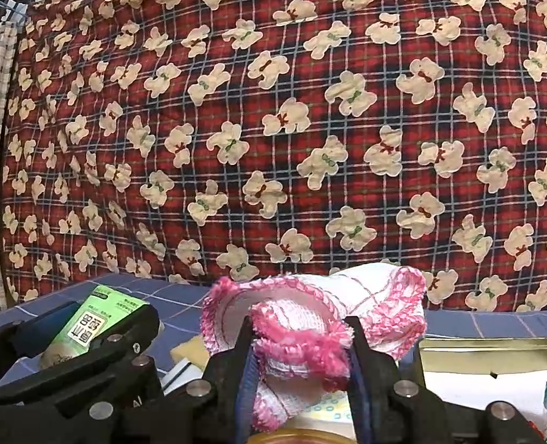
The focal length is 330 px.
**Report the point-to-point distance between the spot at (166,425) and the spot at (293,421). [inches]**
around 5.8 in

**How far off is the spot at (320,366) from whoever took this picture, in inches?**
around 3.9 in

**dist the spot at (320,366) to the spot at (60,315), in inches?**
around 6.0 in

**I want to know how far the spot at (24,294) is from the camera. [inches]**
around 29.0 in

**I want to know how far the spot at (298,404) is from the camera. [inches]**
around 4.4 in

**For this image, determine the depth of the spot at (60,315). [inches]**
around 6.2 in

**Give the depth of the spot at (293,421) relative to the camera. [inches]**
around 7.1 in

